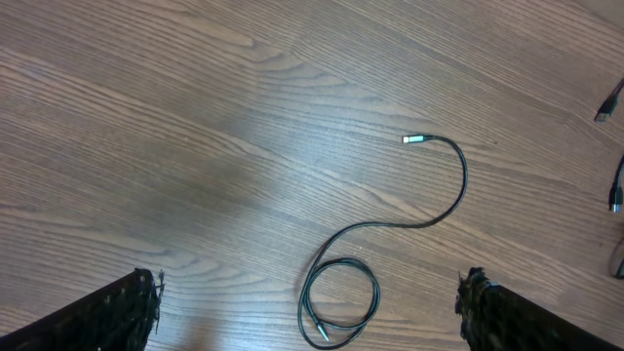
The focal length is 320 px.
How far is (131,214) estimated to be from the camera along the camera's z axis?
0.388 m

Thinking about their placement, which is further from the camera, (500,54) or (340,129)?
(500,54)

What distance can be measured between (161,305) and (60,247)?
0.452ft

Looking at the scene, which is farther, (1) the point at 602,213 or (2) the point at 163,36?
(1) the point at 602,213

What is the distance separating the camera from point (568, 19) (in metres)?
0.478

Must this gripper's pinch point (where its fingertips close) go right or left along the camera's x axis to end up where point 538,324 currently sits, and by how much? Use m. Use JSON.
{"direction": "right", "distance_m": 0.049}

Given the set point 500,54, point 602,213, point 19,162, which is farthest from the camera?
point 602,213

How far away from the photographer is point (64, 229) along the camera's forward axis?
0.376 meters

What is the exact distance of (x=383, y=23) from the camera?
42.7 centimetres

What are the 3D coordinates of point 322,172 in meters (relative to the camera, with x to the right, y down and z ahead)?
(0.012, -0.005, 0.428)

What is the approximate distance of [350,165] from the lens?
1.425ft

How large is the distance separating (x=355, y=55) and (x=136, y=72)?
274mm

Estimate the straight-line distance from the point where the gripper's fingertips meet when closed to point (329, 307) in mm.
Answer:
382

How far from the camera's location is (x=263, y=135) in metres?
0.410

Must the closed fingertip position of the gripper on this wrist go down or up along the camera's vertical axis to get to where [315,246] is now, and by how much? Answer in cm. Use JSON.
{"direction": "down", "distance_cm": 6.2}

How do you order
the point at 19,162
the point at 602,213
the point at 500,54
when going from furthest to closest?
the point at 602,213 > the point at 500,54 > the point at 19,162

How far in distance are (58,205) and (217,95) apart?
229 mm

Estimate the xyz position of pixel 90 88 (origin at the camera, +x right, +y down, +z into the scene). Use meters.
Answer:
(-0.262, -0.103, 0.370)

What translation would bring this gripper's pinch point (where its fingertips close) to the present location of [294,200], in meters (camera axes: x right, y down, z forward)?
(-0.023, -0.001, 0.329)

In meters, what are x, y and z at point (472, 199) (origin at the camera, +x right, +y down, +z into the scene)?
(0.239, 0.035, 0.472)

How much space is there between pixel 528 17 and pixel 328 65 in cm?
31.8

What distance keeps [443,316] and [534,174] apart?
0.262 metres

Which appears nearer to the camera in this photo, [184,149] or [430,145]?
[184,149]

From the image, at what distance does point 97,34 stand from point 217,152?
192mm

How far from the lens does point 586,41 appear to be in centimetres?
48.7

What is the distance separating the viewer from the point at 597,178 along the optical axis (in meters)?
0.511

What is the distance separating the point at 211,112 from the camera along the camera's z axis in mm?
396
